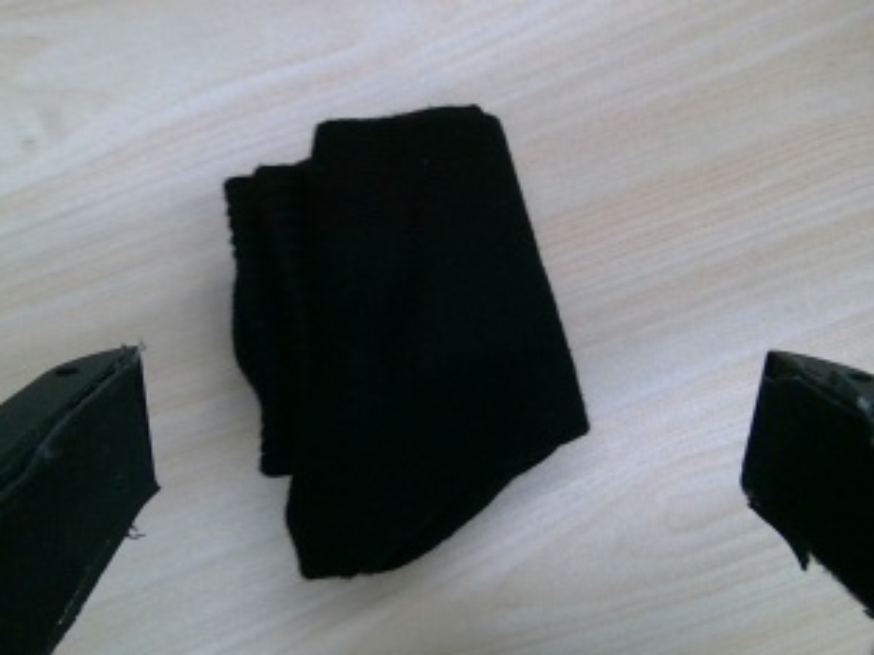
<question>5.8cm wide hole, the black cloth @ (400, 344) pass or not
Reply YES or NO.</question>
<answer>NO</answer>
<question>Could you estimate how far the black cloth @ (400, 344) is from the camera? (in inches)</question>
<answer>5.7in</answer>
